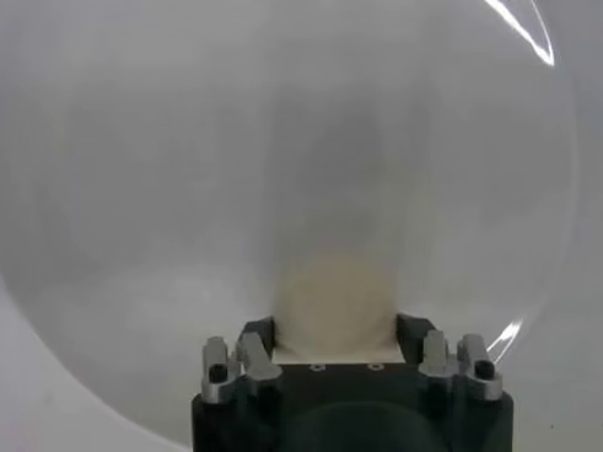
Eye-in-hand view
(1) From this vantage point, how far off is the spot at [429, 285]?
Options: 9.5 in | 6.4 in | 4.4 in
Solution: 9.5 in
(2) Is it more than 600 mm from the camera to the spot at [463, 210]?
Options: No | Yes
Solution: No
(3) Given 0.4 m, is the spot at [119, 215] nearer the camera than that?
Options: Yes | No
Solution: Yes
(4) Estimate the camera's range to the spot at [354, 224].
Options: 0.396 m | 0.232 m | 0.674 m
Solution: 0.232 m
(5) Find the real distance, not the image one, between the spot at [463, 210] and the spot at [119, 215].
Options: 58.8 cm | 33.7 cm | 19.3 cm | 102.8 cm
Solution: 19.3 cm
